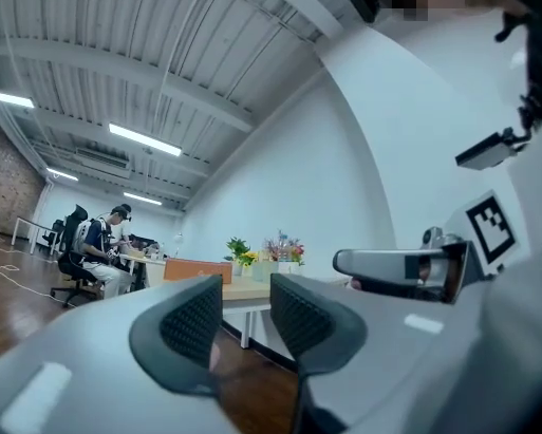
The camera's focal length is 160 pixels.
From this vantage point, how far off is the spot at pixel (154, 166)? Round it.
Roughly 3.4 m from the viewpoint.
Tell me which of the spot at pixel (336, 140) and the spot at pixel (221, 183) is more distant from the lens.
It's the spot at pixel (221, 183).
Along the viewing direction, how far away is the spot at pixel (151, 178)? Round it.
About 3.9 m from the camera.
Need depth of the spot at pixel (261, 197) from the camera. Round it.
Maybe 1.9 m.
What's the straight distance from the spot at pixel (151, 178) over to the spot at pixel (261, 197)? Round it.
I get 4.1 m.
